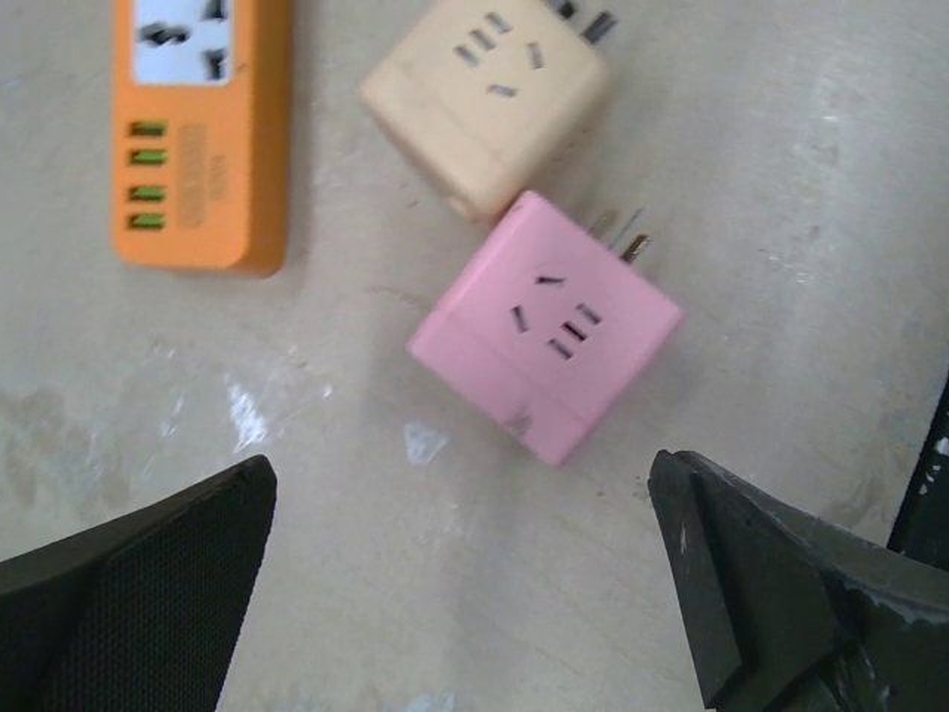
From the camera's perspective, should a hand pushing the orange socket strip sideways away from the gripper start on its left or right side?
(A) right
(B) left
Answer: A
If the arm picks up the orange socket strip and sets it down on the beige cube adapter, is its sideways motion in the image rightward?
(A) yes
(B) no
Answer: A
If the picture were mirrored top-to-bottom, would the pink plug then sit nearer the top edge than the beige cube adapter?
(A) yes
(B) no
Answer: A
